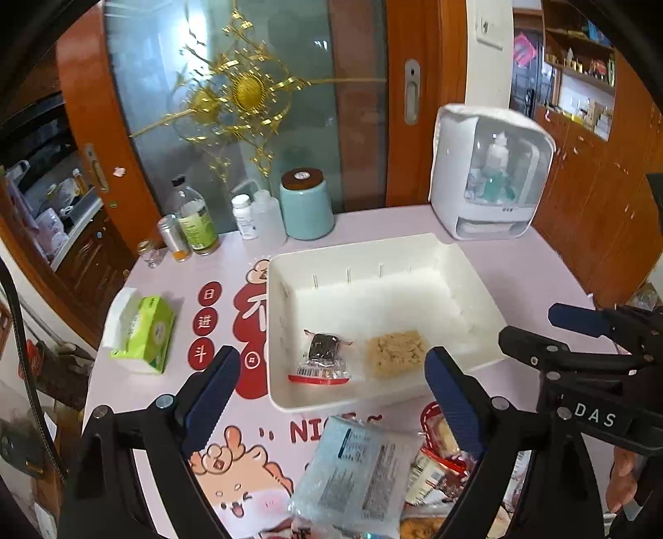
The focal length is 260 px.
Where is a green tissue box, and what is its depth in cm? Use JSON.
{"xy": [146, 352], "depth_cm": 32.3}
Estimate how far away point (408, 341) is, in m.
0.344
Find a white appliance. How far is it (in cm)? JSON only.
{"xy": [491, 156], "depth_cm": 39.5}
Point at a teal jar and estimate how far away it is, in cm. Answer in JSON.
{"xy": [305, 197], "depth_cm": 47.9}
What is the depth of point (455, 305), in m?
0.410
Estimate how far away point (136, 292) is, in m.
0.369
